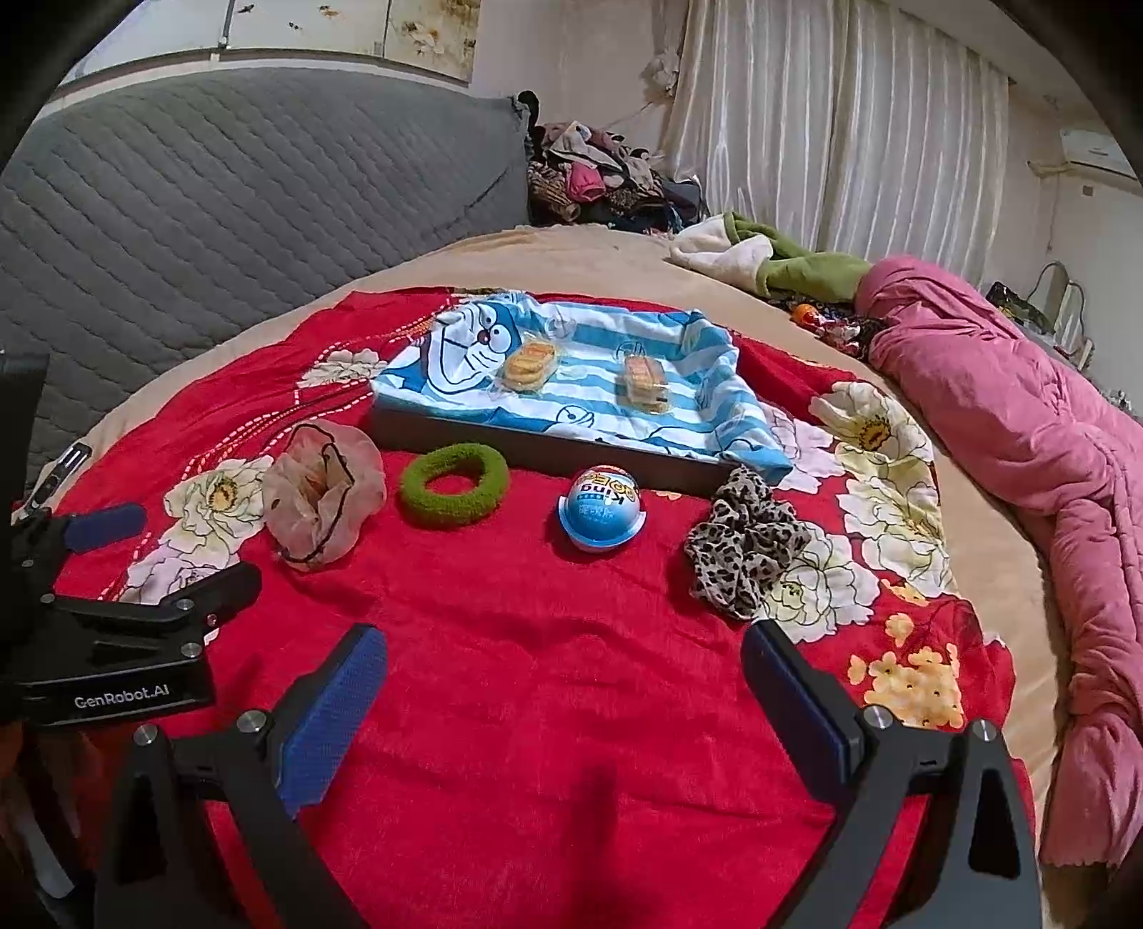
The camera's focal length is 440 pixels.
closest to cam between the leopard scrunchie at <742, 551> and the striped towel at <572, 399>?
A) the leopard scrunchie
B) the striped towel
A) the leopard scrunchie
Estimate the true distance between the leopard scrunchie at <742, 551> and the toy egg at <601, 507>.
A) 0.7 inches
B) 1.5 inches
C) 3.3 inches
C) 3.3 inches
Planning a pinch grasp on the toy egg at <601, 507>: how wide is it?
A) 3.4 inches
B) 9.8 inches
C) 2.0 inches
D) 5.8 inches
C) 2.0 inches
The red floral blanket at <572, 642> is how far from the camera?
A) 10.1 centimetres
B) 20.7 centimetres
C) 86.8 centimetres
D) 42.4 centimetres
B) 20.7 centimetres
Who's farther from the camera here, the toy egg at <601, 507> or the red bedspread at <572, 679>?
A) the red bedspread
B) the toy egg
B) the toy egg
